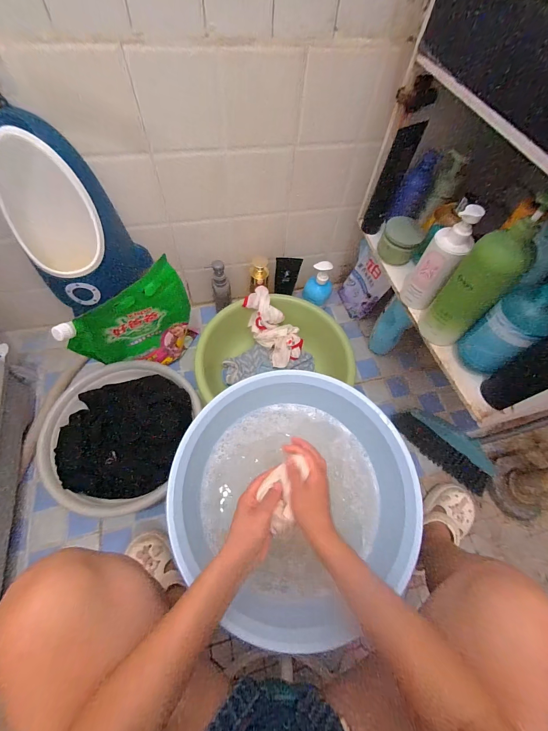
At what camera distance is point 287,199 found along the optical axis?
2.400 feet

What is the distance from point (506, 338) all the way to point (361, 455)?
12.41 inches

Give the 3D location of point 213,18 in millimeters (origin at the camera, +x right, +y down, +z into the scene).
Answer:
(-95, -545, 449)

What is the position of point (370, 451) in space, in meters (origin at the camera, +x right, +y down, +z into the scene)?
(0.188, 0.168, 0.558)

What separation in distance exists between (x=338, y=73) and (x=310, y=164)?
159 mm

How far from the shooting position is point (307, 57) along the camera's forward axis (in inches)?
19.86

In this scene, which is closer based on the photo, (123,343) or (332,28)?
(332,28)

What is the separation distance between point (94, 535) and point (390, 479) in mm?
678

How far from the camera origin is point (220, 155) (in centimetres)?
61.1

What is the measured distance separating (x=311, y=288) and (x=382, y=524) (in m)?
0.663

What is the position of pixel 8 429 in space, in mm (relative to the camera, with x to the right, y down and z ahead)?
(-614, 149, 662)

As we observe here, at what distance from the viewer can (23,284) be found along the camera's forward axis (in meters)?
0.853

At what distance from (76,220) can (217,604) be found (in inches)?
26.89

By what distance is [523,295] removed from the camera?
1.379 ft

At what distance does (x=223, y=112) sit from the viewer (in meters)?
0.549

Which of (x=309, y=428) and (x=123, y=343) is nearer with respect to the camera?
(x=309, y=428)

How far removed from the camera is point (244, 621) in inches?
15.22

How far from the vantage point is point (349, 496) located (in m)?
0.530

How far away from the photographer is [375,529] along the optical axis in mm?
498

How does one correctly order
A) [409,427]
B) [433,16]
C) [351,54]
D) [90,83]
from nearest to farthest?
[433,16] → [90,83] → [351,54] → [409,427]

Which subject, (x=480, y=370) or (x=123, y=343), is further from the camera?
(x=123, y=343)

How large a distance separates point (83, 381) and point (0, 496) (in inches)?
10.82

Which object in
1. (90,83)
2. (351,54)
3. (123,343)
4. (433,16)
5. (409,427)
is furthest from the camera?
(409,427)
